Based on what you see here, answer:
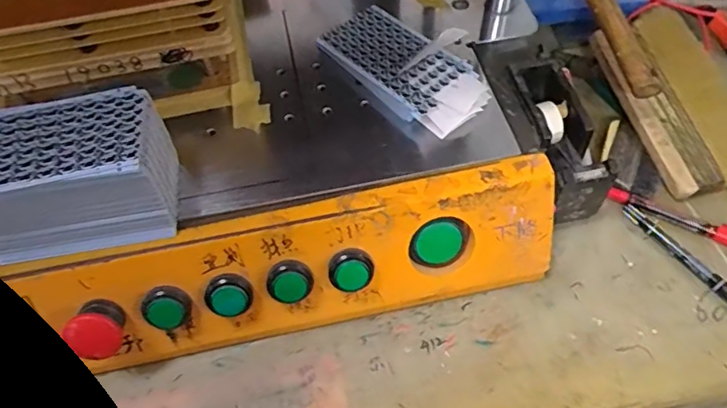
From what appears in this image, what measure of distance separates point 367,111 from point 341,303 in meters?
0.150

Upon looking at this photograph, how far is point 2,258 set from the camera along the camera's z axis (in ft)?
1.119

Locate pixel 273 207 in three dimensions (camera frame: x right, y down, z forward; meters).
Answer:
(-0.062, 0.003, 0.364)

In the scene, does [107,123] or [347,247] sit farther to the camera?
[347,247]

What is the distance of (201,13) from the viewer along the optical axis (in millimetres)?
368

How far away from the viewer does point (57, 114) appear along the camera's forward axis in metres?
0.327

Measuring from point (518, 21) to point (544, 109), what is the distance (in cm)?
10.2

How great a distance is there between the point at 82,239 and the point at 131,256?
0.105 feet

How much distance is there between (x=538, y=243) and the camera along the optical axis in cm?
39.3

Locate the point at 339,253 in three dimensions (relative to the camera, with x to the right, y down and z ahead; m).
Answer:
(-0.017, 0.035, 0.368)

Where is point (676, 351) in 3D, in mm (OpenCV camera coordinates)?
(230, 109, 382)

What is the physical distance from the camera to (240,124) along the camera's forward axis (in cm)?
40.8

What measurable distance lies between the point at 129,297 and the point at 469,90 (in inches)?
11.18

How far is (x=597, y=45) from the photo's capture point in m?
0.511

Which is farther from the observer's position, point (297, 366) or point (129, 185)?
point (297, 366)

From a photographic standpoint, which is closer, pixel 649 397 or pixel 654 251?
pixel 649 397

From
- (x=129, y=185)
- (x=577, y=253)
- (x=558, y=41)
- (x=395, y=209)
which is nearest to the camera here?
(x=129, y=185)

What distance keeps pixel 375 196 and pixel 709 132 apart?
31.5cm

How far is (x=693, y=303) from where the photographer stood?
0.403 m

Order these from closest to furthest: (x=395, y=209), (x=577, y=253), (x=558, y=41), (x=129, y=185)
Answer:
(x=129, y=185) < (x=395, y=209) < (x=577, y=253) < (x=558, y=41)

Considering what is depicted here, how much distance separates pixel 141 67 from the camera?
15.32 inches

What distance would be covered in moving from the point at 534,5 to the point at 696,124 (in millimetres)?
191

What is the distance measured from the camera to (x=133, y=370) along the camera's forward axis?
0.389 m
